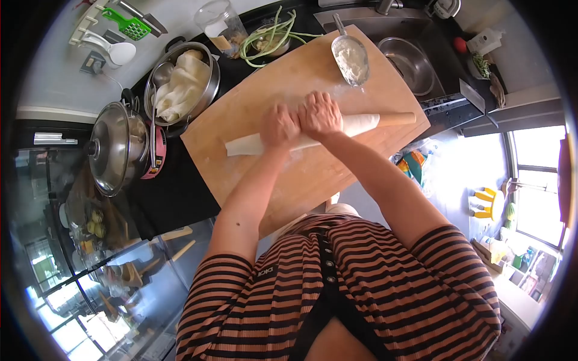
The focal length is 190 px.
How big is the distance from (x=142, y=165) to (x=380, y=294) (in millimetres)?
592

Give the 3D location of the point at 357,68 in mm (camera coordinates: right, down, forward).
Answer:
(181, -301, 402)

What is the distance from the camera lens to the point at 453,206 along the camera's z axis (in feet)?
3.580

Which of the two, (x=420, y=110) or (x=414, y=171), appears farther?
(x=414, y=171)

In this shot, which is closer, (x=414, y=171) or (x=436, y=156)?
(x=414, y=171)

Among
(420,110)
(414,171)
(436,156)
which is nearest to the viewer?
(420,110)

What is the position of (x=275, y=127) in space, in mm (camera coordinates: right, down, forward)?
(-31, -114, 387)

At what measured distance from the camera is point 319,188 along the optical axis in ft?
1.537

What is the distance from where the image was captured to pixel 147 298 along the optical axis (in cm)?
104.2

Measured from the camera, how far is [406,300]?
124 millimetres

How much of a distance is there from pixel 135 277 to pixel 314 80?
1.179 m

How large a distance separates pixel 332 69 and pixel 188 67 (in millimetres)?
414

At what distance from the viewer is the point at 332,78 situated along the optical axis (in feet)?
1.419

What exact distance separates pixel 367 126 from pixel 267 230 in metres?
0.373

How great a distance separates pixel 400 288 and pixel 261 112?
46.1 centimetres

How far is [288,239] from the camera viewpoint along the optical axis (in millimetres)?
290

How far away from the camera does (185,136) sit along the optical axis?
0.485 m

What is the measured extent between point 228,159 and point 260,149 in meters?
0.112

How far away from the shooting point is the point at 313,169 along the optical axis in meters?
0.466

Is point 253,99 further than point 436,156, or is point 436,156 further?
point 436,156

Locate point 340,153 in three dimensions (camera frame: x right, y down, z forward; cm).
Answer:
(9.9, -5.4, 35.2)

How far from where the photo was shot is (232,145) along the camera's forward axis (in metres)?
0.437

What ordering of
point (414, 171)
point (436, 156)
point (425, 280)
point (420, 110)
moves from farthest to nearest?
point (436, 156) > point (414, 171) > point (420, 110) > point (425, 280)
